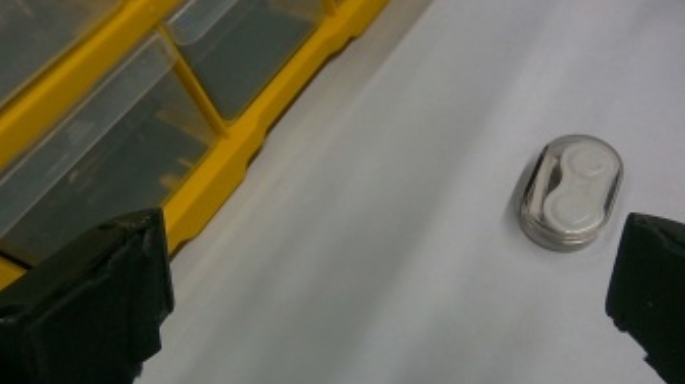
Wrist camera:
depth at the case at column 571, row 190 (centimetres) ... 22.0
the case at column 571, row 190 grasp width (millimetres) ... 41
